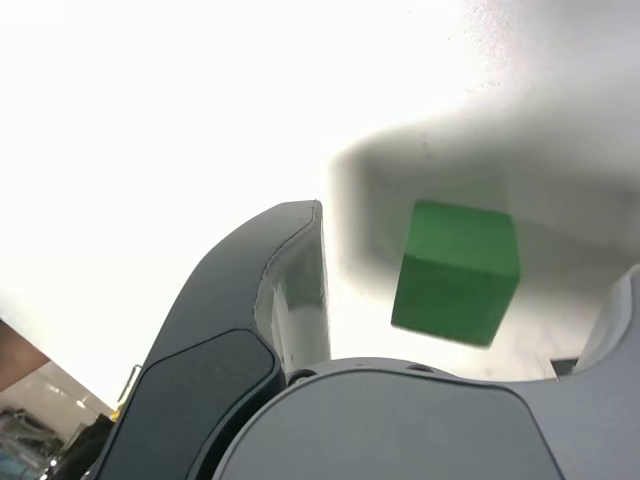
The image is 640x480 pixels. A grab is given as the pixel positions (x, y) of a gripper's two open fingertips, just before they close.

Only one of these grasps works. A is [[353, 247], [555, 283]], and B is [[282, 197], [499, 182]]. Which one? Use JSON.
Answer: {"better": "A", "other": "slips"}

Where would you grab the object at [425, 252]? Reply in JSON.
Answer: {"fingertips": [[381, 241], [527, 269]]}

